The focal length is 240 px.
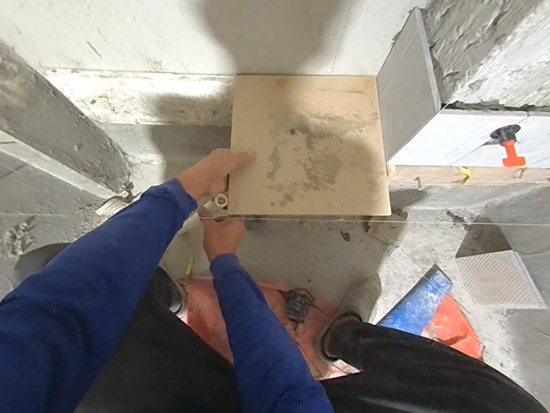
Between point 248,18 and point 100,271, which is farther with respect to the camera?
point 248,18

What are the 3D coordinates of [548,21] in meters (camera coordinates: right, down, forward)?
(0.263, -0.178, 0.229)

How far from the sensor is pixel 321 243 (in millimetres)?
801

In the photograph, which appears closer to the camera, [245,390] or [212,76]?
[245,390]

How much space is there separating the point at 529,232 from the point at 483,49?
0.66 m

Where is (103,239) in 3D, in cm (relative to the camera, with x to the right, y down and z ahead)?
(-21.2, 4.0, 29.4)

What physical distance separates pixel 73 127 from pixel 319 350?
2.911ft

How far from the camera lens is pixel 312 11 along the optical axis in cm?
38.9

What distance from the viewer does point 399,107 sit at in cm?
41.8

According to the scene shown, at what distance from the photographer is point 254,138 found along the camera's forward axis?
0.46m

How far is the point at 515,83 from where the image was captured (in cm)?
29.8

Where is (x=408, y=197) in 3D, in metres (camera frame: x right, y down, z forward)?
(0.395, -0.027, 0.706)

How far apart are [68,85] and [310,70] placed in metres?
0.53

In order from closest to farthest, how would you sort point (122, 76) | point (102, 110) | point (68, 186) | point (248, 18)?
1. point (248, 18)
2. point (122, 76)
3. point (102, 110)
4. point (68, 186)

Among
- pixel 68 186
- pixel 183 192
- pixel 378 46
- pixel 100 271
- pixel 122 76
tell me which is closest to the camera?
pixel 100 271

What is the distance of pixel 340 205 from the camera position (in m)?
0.43

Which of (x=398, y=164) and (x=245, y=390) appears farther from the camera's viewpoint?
(x=398, y=164)

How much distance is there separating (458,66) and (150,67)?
0.54m

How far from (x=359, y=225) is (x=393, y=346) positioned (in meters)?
0.41

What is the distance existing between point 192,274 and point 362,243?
564 millimetres

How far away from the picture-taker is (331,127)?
0.47m

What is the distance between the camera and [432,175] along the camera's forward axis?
0.50 meters

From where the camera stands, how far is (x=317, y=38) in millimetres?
429
